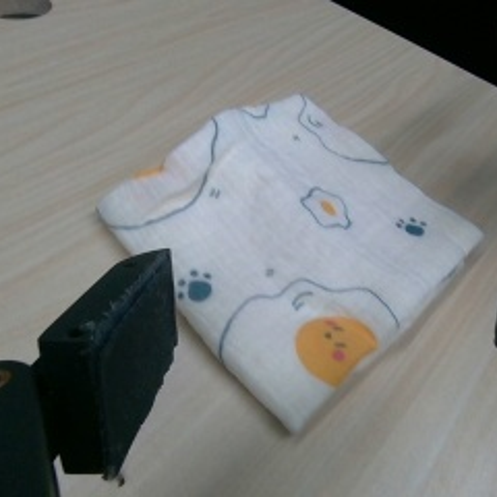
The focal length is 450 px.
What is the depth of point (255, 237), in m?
0.216
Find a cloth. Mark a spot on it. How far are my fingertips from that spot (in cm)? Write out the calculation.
Where the fingertips would meet: at (336, 278), depth ≈ 11.4 cm
Cloth: at (317, 251), depth ≈ 21.5 cm
Forward = object depth - fingertip depth = 21.5 - 11.4 = 10.1 cm
Right of the fingertips ≈ 0.0 cm
Down from the fingertips ≈ -0.6 cm
Total distance = √(forward² + right² + down²) = √(10.1² + 0.0² + (-0.6)²) = 10.1 cm
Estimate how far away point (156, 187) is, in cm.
21.7
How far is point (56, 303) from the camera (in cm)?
19.3
